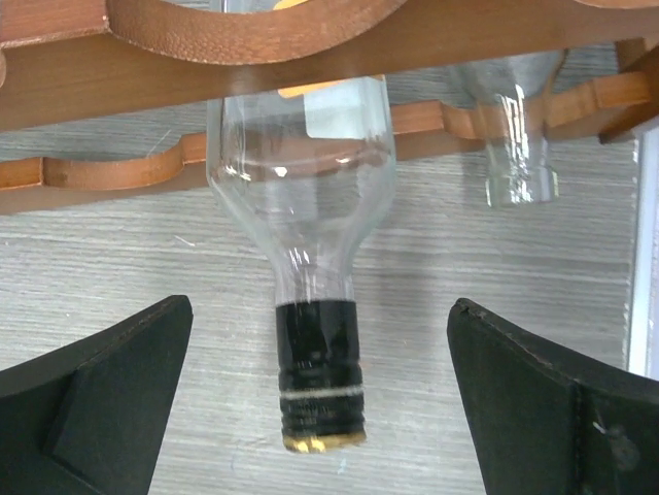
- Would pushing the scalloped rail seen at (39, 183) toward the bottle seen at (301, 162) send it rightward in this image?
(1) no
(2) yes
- 2
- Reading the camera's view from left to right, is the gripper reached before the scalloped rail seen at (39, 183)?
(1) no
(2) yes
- 1
